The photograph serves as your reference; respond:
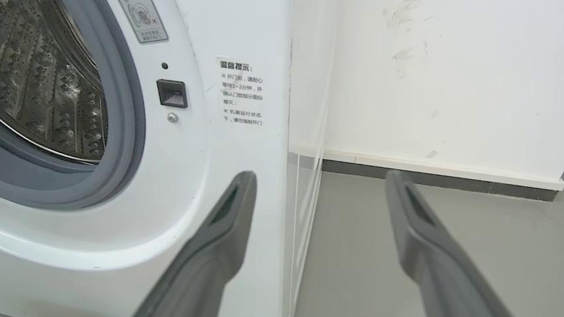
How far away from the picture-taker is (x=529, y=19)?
26.48 inches

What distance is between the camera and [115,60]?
0.275 meters

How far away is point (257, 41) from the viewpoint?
0.222 meters

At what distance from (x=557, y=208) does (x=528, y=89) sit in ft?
1.276

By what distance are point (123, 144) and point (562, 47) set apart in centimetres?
89.9

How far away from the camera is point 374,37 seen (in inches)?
31.09

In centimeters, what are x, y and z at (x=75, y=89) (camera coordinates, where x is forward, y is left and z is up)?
(70.3, 41.6, 14.0)

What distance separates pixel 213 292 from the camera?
78mm

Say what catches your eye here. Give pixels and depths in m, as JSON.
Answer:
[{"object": "white wall", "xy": [458, 46], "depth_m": 0.745}]

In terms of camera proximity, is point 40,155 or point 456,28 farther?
point 456,28

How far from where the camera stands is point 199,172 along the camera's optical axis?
313 mm

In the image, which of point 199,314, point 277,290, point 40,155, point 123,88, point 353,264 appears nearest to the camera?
point 199,314

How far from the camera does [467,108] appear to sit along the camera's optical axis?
2.664 ft

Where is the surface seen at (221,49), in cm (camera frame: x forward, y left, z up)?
(23.0, 4.1, 7.5)

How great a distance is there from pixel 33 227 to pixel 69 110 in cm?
30.6

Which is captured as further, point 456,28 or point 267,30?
point 456,28

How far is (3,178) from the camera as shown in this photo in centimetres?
41.2

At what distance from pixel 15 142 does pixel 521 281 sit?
96.4cm
